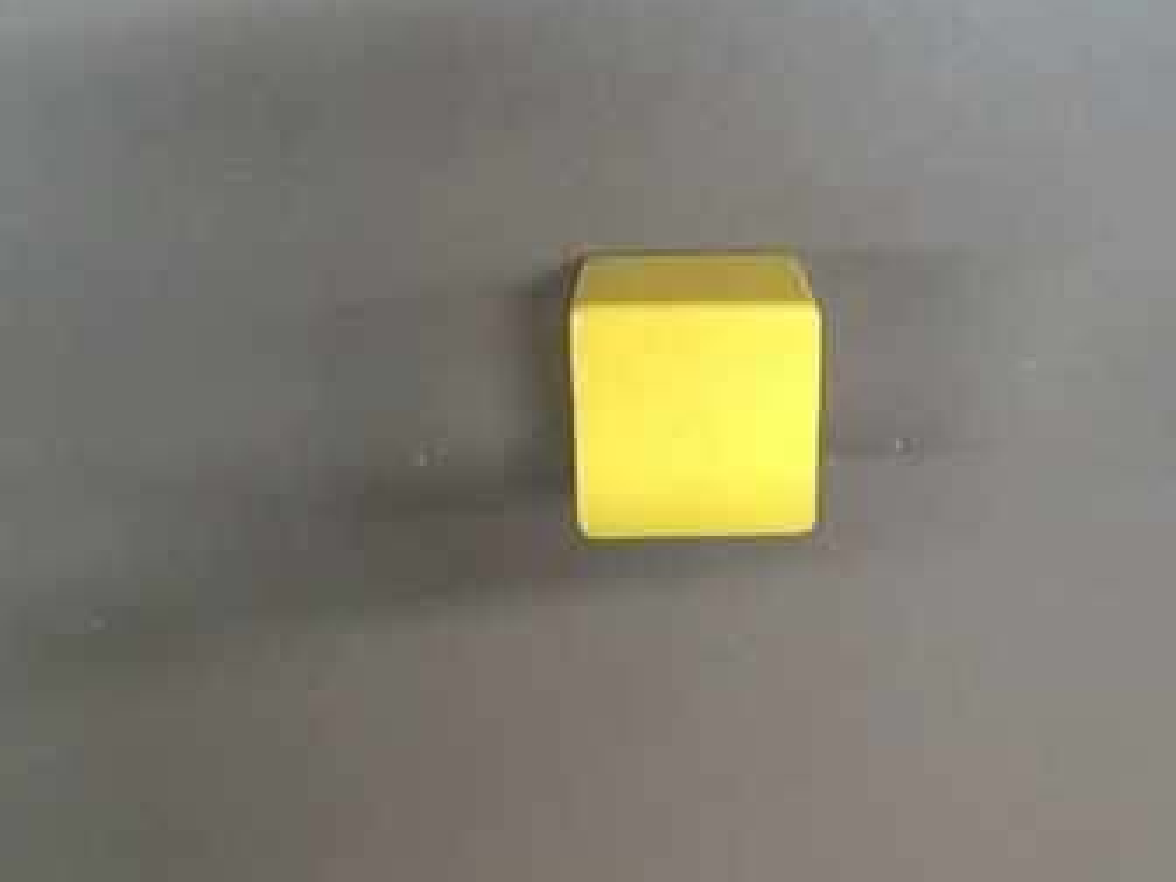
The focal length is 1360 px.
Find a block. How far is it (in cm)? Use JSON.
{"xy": [694, 351], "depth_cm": 26.6}
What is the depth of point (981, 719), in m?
0.350
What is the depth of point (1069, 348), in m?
0.315
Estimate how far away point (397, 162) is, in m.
0.298
